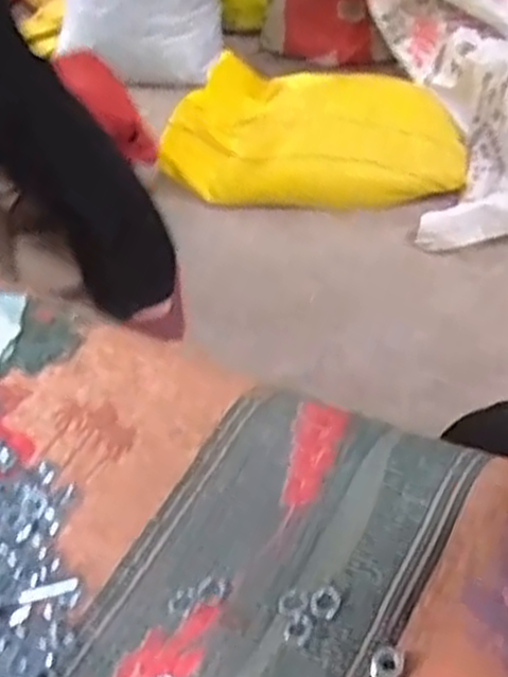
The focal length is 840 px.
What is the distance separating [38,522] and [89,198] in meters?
0.778

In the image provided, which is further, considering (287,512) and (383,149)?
(383,149)

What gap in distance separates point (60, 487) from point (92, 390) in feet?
0.216

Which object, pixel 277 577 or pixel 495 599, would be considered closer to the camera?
pixel 495 599

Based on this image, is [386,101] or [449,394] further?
[386,101]

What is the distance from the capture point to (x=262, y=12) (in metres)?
1.862

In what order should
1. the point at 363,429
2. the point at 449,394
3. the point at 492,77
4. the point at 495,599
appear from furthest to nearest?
the point at 492,77 > the point at 449,394 > the point at 363,429 > the point at 495,599

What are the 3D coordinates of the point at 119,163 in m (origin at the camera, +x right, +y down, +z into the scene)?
(-0.185, -0.242, 1.196)

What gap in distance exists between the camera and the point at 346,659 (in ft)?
1.158

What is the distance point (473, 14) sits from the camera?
4.672 feet

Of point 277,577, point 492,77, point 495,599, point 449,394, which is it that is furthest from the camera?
point 492,77

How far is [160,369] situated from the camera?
0.496 m

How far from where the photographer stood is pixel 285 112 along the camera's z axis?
1.482 metres

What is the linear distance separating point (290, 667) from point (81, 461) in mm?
170

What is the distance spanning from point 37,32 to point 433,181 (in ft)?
4.019

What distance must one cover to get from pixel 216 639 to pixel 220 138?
1.204 meters

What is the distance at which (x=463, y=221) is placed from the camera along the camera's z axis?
132.8cm

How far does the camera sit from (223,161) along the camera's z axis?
1.504 meters

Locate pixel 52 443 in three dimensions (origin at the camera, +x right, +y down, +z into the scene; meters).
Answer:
(-0.112, 0.059, 0.476)

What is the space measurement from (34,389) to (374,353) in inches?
28.59

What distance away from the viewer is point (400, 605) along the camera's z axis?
0.363 metres

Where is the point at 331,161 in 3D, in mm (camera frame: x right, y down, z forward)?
(137, -310, 1489)

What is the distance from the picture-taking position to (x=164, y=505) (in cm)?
42.9
